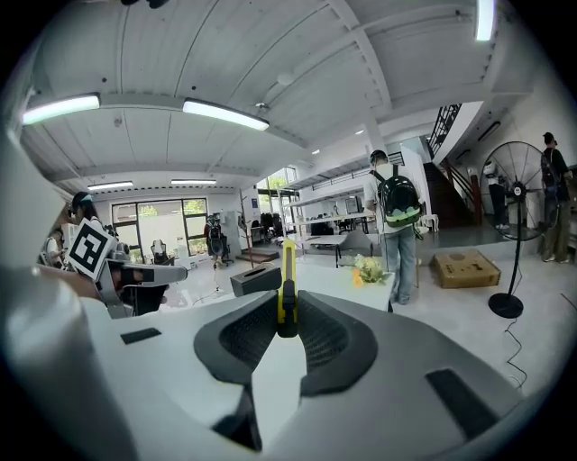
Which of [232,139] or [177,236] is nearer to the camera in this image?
[232,139]

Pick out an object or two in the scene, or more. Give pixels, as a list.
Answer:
- knife [286,270]
- cardboard box [466,266]
- standing fan [517,192]

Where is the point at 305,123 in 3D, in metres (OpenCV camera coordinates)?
(0.290, -2.030, 2.268)

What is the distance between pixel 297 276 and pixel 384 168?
1.275 meters

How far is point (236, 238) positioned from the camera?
490.8cm

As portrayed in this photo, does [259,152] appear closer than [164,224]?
Yes

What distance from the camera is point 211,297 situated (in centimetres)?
216.1

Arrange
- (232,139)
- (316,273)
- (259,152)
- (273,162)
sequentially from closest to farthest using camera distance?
(316,273), (232,139), (259,152), (273,162)

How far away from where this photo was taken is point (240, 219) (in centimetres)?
205.8

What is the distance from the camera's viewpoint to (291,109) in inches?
72.39

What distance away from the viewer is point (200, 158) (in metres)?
2.713

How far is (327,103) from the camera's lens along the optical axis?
176.1 centimetres

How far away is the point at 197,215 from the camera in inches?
184.53

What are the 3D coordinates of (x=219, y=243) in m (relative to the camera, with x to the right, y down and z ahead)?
(-2.255, 0.494, 4.060)

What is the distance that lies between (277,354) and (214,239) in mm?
4378

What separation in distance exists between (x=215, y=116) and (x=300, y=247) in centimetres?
313.2

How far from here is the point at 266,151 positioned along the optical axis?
3157mm

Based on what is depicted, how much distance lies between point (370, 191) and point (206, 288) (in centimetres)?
336.4
